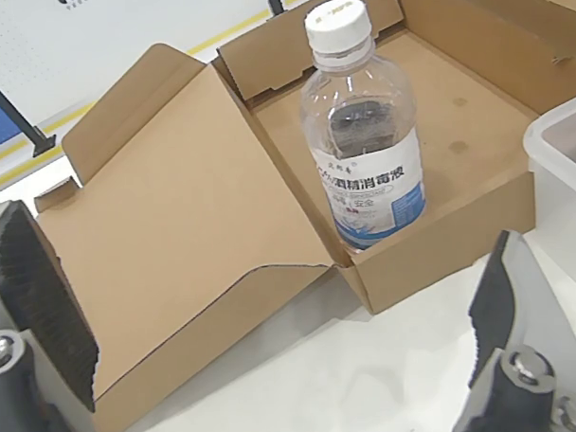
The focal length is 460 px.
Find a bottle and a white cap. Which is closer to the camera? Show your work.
Bottle: pixel (360, 103), depth ≈ 23.3 cm
White cap: pixel (338, 27), depth ≈ 21.0 cm
Depths: 21.0 < 23.3
Closer to the camera: white cap
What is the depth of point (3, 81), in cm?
229.3
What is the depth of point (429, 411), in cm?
26.0
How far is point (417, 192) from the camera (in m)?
0.278
